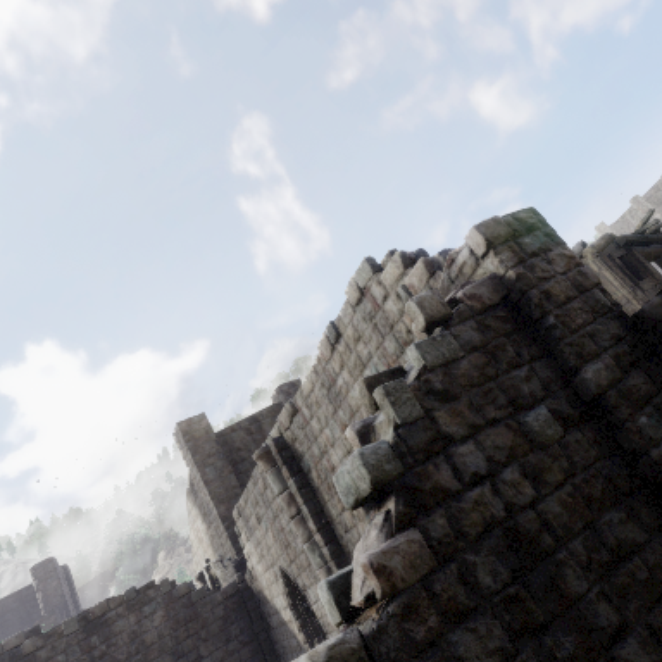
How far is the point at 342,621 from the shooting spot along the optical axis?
5.13m

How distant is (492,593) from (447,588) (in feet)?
1.38

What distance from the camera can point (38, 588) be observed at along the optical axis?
42997mm

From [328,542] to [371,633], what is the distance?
10.00m

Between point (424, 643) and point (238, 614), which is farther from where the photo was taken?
point (238, 614)

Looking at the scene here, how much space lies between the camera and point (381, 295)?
31.8 ft

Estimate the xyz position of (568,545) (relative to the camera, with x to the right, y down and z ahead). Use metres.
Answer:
(2.28, 2.02, 5.47)

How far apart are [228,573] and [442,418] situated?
20.7 m

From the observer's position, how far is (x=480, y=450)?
5.73 metres

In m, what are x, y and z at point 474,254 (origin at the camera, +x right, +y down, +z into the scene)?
(1.95, -1.05, 7.26)

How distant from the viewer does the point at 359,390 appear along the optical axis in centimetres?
644

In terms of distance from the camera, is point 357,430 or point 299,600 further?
point 299,600

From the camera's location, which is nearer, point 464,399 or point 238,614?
point 464,399

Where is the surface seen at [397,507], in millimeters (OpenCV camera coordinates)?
(617, 1565, 5209)

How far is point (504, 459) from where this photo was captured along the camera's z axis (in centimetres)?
576

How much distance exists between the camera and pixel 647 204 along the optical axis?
204ft

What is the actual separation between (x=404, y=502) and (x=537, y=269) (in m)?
3.52

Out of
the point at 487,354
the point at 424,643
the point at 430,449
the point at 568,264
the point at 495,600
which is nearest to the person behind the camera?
the point at 424,643

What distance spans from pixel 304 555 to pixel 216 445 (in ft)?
32.2

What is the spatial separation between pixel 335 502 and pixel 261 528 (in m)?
6.13

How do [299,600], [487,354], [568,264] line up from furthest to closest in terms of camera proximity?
[299,600] > [568,264] > [487,354]

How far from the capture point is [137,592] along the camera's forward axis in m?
22.0

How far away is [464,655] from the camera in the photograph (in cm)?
474
